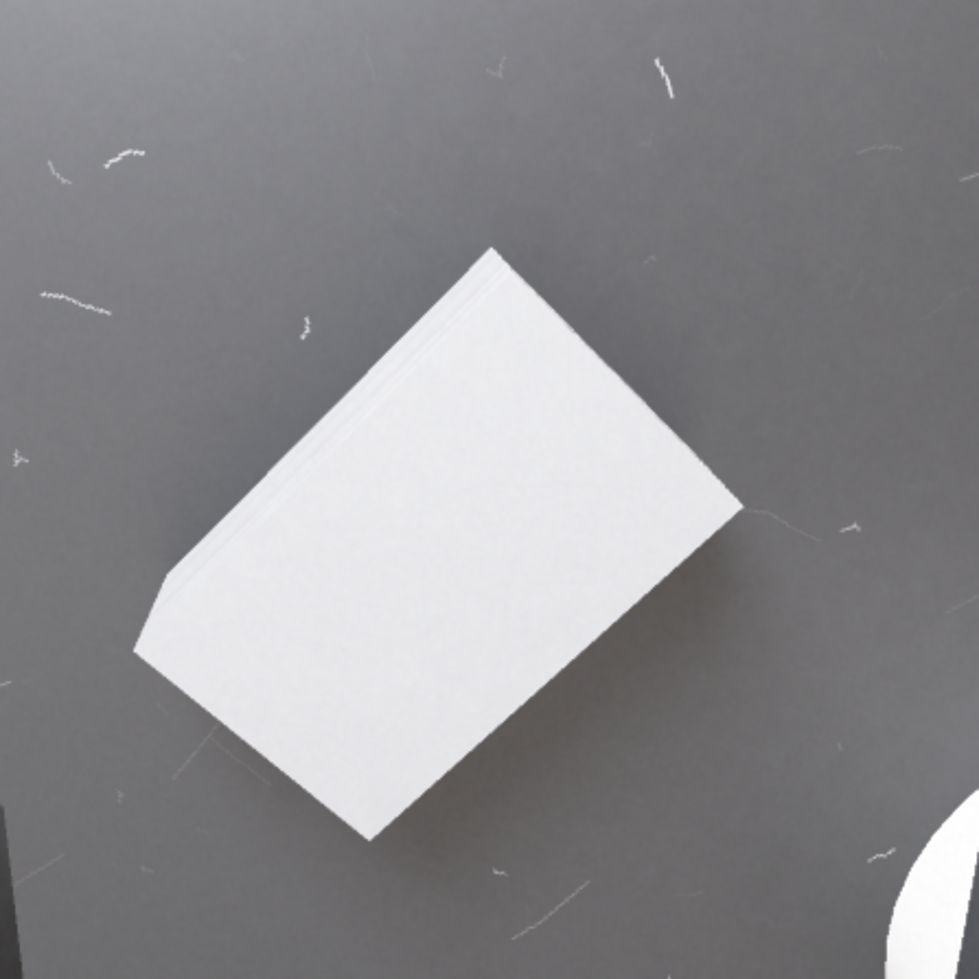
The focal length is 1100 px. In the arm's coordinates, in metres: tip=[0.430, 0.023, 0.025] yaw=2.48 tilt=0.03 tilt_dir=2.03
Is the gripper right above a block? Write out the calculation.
Block: pixel (432, 550)
Where the gripper would land: (449, 604)
Error right in the picture ≈ -0.002 m
Error up in the picture ≈ 0.010 m
Picture right, in the arm's axes = (cos(yaw), sin(yaw)) = (cos(2.48), sin(2.48)) = (-0.789, 0.614)
Picture up, in the arm's axes = (-sin(yaw), cos(yaw)) = (-0.614, -0.789)
Move = error right × picture right + error up × picture up = -0.002 × (-0.789, 0.614) + 0.010 × (-0.614, -0.789) = (-0.005, -0.009) m
New position = tip + move = (0.430, 0.023) + (-0.005, -0.009) = (0.425, 0.014) m
Distance to move = √((-0.005)² + (-0.009)²) = 0.010 m
Lined up (within 0.02 m)? 0.010 < 0.02, so yes
